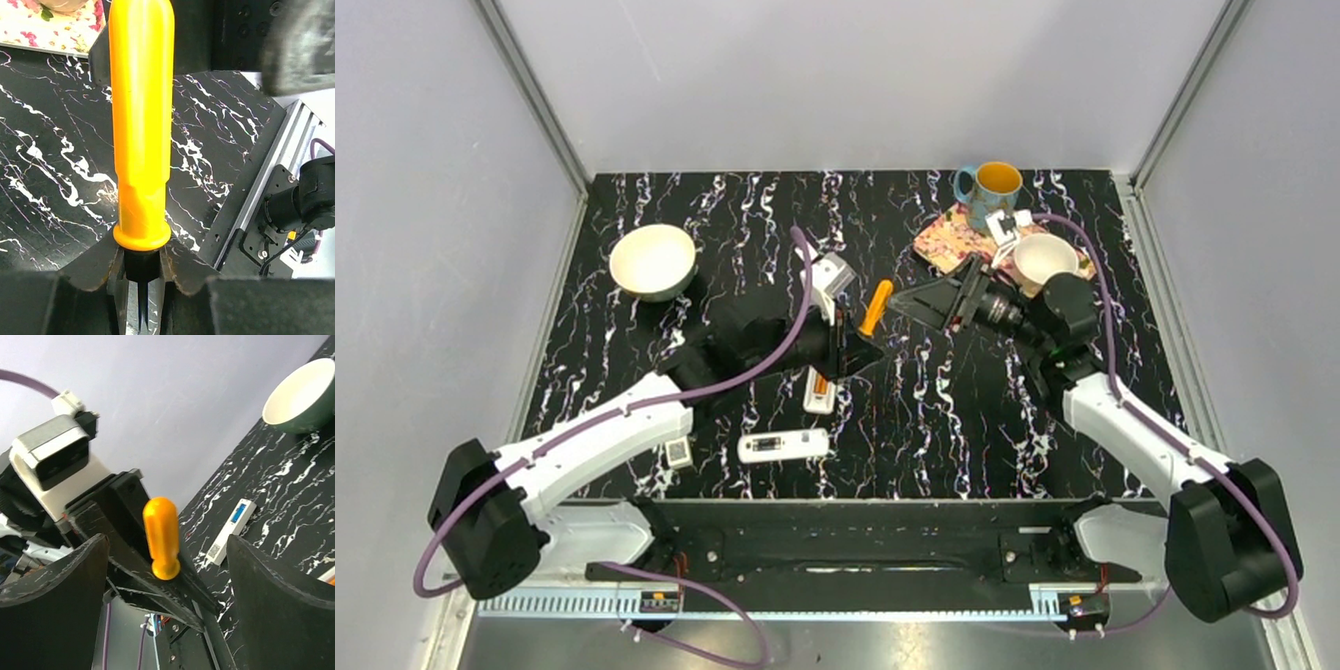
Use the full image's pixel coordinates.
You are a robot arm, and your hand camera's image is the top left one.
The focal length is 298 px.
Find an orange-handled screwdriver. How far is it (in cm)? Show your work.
Position in the image: (142, 122)
Endpoints: (113, 130), (171, 130)
Apparent size = 171 - 113 = 58 px
Physical size ≈ 1.6 cm
Depth = focal length · physical size / apparent size = 298 · 1.6 / 58 = 8.2 cm
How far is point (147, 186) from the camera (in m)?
0.085
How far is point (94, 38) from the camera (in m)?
0.470
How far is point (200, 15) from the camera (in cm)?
13.9
